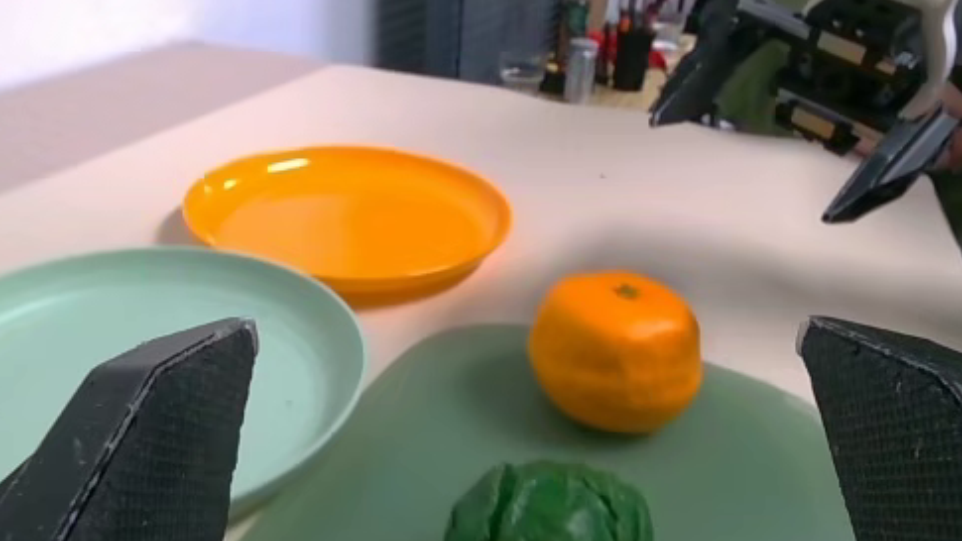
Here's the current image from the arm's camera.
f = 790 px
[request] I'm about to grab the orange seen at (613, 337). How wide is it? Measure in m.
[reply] 0.067 metres.
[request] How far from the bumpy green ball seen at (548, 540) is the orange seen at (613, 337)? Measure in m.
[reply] 0.106 metres.
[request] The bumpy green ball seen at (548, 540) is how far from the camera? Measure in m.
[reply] 0.209 metres.
